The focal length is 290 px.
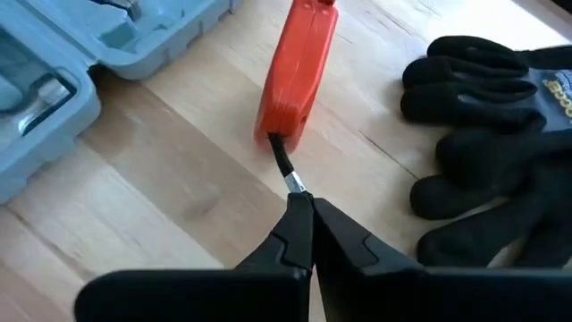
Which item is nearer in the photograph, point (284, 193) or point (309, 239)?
point (309, 239)

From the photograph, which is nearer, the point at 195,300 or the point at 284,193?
the point at 195,300

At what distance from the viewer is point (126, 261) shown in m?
0.136

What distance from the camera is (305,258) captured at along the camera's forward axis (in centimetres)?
6.3

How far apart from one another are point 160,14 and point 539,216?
244 millimetres

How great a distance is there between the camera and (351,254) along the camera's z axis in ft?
0.212

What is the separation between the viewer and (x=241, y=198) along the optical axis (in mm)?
153

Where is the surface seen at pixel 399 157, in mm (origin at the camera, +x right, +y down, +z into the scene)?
(68, -2, 174)

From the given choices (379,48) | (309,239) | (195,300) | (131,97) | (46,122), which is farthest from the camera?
(379,48)

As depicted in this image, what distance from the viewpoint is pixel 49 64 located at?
0.434ft

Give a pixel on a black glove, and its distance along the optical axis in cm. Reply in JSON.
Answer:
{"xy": [492, 142], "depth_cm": 15.9}

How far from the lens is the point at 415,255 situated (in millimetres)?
157

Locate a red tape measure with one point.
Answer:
[297, 66]

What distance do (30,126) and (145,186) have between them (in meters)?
0.054

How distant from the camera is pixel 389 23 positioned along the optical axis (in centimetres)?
20.7

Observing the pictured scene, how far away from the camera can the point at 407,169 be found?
0.173 metres

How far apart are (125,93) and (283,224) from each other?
133 mm

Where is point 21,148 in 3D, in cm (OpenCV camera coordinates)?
(-11.2, -0.6, 12.1)

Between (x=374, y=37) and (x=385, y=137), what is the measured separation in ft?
0.248
